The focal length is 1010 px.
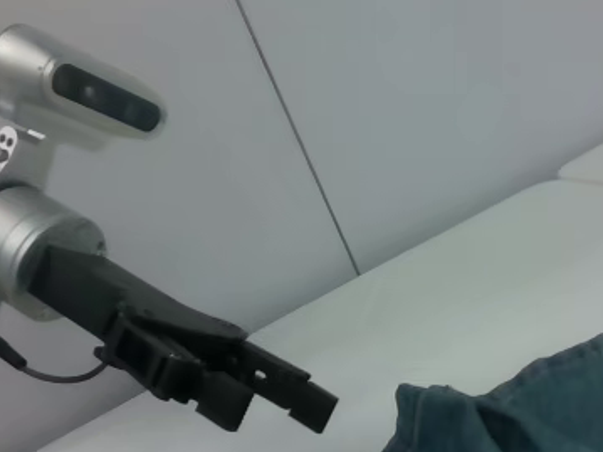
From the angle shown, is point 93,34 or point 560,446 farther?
point 93,34

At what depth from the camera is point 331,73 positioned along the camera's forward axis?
86.8 centimetres

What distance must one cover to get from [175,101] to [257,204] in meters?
0.111

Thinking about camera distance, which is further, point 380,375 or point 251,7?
point 251,7

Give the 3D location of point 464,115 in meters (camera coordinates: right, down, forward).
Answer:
(0.145, -0.098, 0.905)

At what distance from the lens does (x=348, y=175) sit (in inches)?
34.95

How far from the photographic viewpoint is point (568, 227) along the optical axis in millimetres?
777

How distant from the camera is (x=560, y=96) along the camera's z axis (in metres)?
0.925

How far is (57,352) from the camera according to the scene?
2.782ft

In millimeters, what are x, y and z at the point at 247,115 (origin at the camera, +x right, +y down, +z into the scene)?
(-45, -93, 856)

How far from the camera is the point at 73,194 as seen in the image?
82.9 centimetres

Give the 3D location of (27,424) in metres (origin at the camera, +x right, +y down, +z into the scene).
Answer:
(-0.227, 0.164, 0.845)

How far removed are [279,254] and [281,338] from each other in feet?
0.303

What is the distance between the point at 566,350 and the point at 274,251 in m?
0.355

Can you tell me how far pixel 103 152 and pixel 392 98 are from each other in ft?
0.824

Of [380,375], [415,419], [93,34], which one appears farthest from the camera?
[93,34]

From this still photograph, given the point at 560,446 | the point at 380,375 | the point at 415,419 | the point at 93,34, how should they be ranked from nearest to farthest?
the point at 560,446, the point at 415,419, the point at 380,375, the point at 93,34

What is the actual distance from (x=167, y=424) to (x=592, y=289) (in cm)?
32.2

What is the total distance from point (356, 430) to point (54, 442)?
317 mm

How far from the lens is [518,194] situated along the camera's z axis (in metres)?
0.905

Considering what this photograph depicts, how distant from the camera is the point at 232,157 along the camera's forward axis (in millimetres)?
859

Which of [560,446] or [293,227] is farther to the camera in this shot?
[293,227]

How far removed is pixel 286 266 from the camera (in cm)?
88.7
